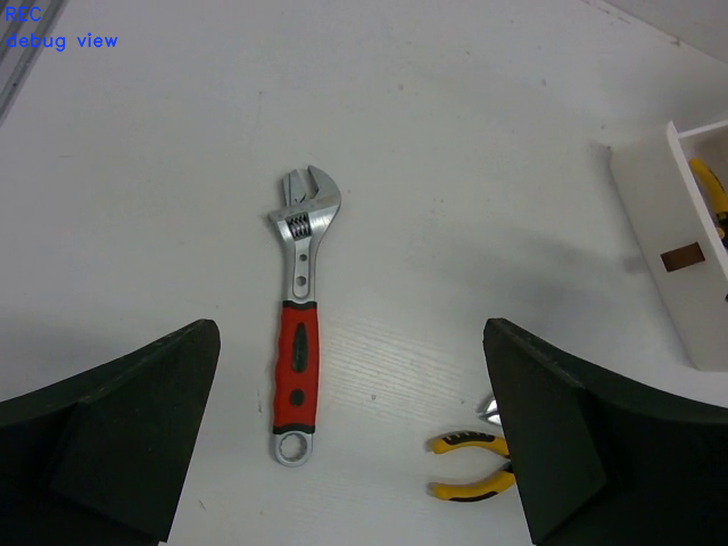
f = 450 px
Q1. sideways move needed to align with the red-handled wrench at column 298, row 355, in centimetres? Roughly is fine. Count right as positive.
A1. -5

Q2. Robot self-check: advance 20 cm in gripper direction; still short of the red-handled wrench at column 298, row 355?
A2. Nope

